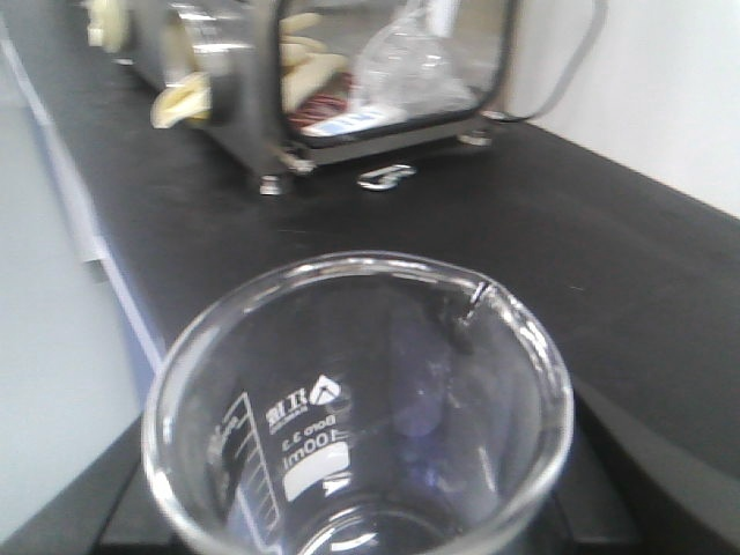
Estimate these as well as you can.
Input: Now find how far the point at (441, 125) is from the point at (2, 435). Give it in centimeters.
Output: 119.6 centimeters.
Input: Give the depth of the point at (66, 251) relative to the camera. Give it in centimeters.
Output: 192.1 centimeters.
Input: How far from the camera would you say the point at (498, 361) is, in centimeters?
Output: 10.7 centimeters.
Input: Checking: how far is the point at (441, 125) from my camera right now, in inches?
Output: 34.7 inches.
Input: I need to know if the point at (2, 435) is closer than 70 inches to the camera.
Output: Yep.
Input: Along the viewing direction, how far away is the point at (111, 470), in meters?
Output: 0.085 meters.
